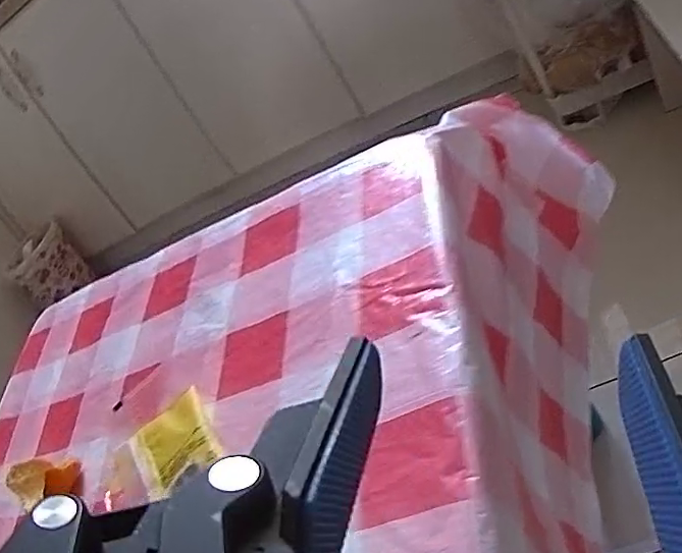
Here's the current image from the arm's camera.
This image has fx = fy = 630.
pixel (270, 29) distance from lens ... 1273 millimeters
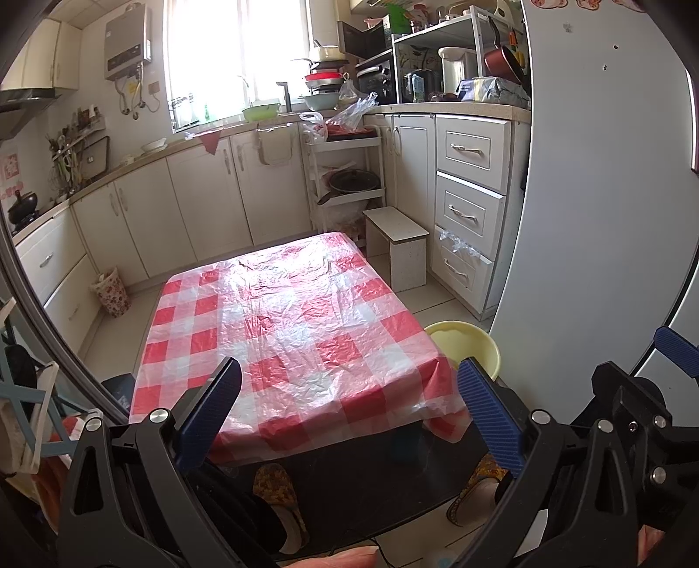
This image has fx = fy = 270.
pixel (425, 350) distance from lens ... 367 millimeters
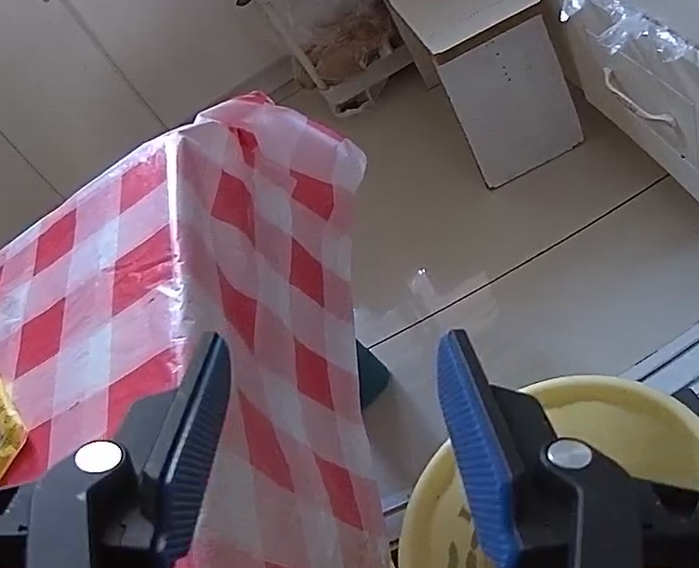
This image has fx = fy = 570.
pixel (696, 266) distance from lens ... 622 millimeters
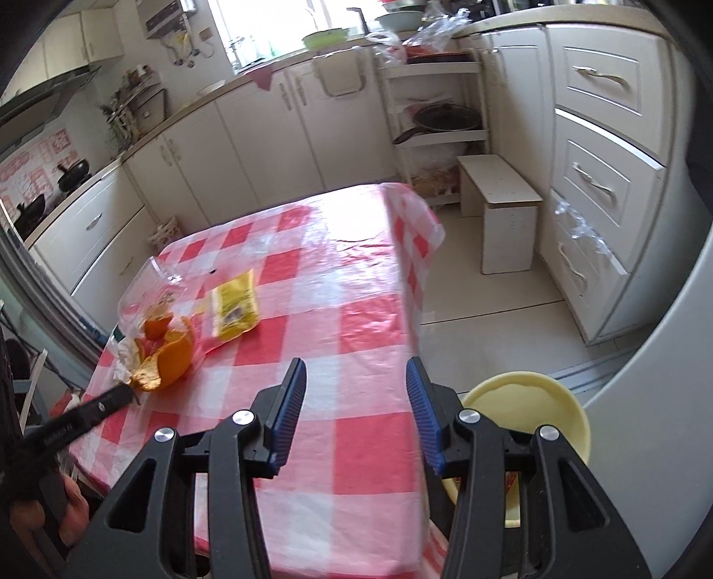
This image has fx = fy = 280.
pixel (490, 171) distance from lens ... 736 millimeters
